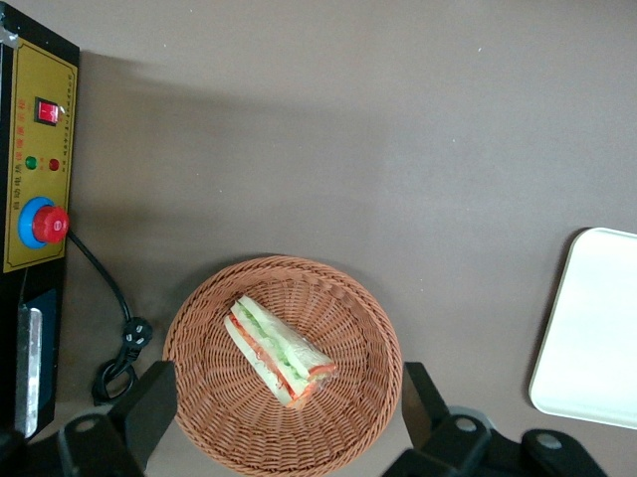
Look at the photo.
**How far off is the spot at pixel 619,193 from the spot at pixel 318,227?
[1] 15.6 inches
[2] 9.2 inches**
1

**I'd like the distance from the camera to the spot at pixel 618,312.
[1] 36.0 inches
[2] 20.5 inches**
2

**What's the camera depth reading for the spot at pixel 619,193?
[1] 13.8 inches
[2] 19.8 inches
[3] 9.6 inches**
2

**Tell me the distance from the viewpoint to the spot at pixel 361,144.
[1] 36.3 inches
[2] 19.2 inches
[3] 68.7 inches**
2

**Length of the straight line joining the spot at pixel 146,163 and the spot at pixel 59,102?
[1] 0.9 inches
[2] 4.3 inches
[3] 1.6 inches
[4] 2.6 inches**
2

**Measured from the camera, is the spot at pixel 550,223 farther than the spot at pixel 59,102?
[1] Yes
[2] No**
1

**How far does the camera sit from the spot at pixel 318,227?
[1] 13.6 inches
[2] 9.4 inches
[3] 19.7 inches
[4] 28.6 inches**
3

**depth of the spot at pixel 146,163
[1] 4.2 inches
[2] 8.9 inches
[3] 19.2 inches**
3

